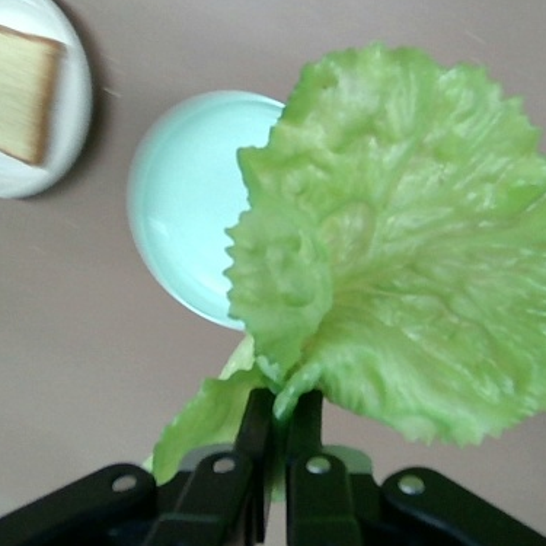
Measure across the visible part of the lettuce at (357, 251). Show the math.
True size ≈ 10.2 cm
Edge pixels: (335, 53), (377, 420)
Size in pixels = √((377 − 335)² + (420 − 53)²) = 369 px
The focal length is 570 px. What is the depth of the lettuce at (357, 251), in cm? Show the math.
Distance from the camera = focal length × true size / size in pixels = 570 × 10.2 / 369 = 15.8 cm
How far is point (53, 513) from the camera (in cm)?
10.1
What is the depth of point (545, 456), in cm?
47.3
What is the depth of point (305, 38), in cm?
45.2
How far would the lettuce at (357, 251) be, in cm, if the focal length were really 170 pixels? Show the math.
Distance from the camera = focal length × true size / size in pixels = 170 × 10.2 / 369 = 4.7 cm
